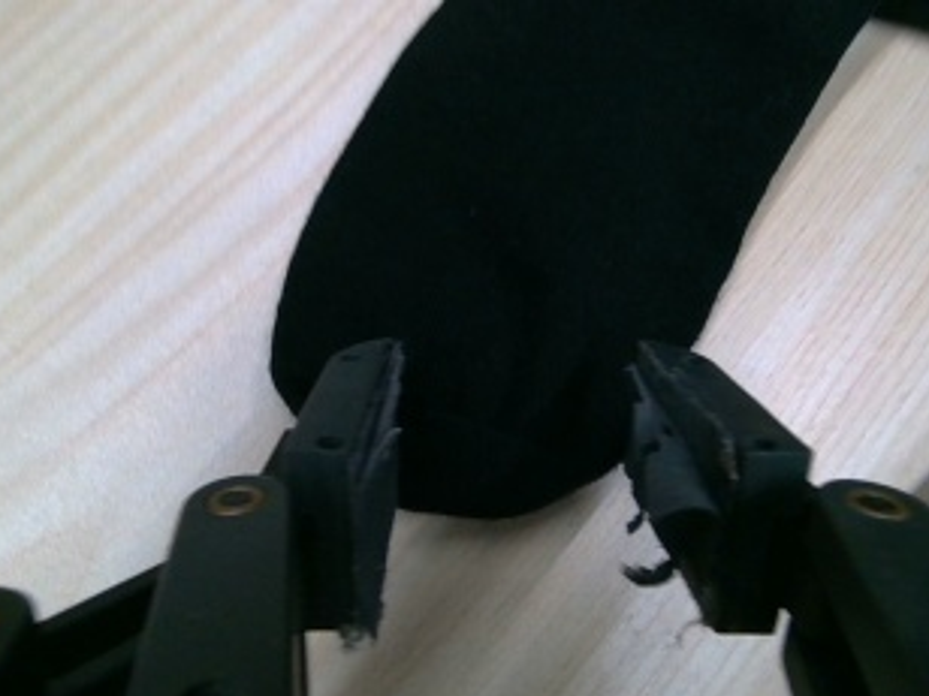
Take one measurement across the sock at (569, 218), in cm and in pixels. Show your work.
Real size ≈ 7.6 cm
Endpoints: (368, 111), (714, 296)
Apparent size = √((714 - 368)² + (296 - 111)²) = 392 px
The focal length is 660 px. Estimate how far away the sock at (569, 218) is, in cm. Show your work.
Distance from the camera = focal length × real size / apparent size = 660 × 7.6 / 392 = 12.8 cm
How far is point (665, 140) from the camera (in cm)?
12.5
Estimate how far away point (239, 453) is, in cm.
11.8
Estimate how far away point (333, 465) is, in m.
0.068
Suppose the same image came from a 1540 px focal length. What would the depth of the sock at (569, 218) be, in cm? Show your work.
Distance from the camera = focal length × real size / apparent size = 1540 × 7.6 / 392 = 29.9 cm
